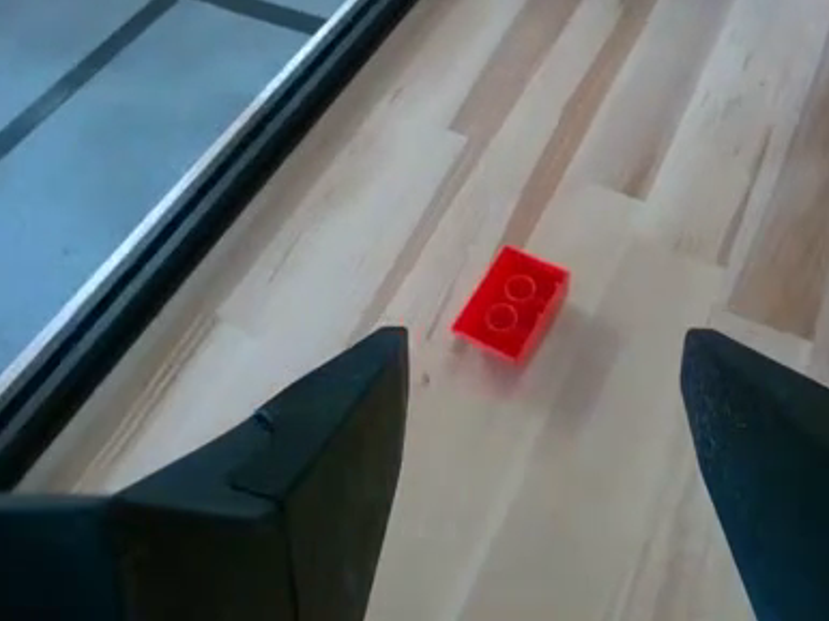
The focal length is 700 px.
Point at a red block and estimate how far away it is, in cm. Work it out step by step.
Position in the image: (512, 310)
Opposite edges: (487, 349), (538, 259)
Size in pixels = sqrt((538 - 487)**2 + (349 - 259)**2) = 103 px
True size ~ 4.5 cm
Depth = focal length * true size / size in pixels = 700 * 4.5 / 103 = 30.6 cm
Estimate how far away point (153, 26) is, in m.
1.909
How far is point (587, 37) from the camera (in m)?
0.419
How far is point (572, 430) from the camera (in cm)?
28.0
